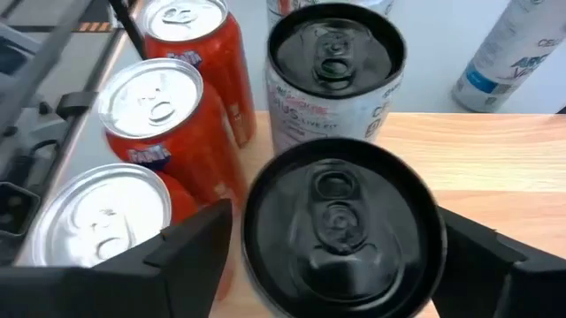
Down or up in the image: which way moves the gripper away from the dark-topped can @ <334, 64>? down
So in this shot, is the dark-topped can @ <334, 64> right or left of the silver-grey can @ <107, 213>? right
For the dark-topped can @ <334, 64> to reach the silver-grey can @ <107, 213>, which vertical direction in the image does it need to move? down
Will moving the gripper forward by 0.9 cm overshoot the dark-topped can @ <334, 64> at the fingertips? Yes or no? No
